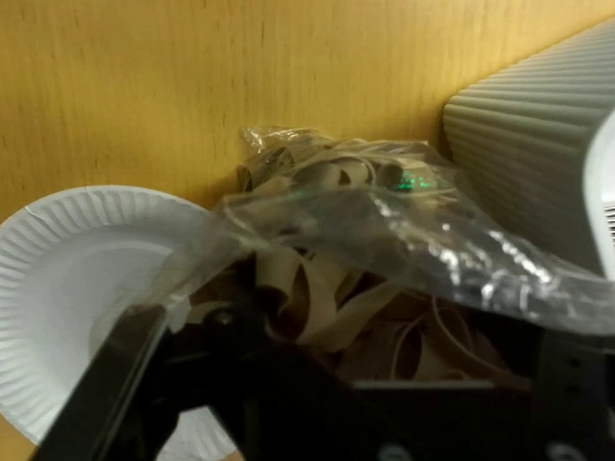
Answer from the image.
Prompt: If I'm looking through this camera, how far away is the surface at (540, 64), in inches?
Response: about 9.5 inches

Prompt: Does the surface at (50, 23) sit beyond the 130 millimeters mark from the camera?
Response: yes

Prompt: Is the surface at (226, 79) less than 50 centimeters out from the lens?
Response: yes

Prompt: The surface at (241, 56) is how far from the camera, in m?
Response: about 0.280 meters

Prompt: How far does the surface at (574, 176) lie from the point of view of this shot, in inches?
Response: about 5.8 inches

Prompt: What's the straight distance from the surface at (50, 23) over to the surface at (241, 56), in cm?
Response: about 11.3 centimeters

